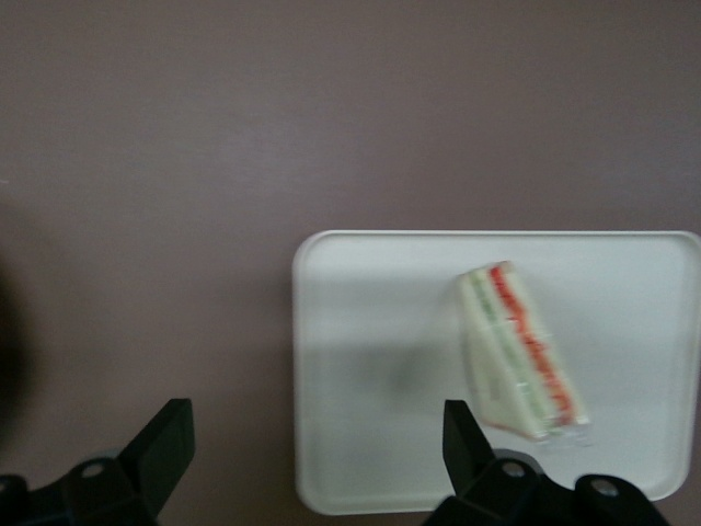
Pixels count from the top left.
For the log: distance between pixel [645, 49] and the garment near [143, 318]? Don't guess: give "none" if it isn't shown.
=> none
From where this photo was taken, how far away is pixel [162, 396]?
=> 15.1 inches
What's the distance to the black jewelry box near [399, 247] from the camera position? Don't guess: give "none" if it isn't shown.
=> none
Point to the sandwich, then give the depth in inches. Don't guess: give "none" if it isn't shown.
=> [521, 354], 12.6 inches
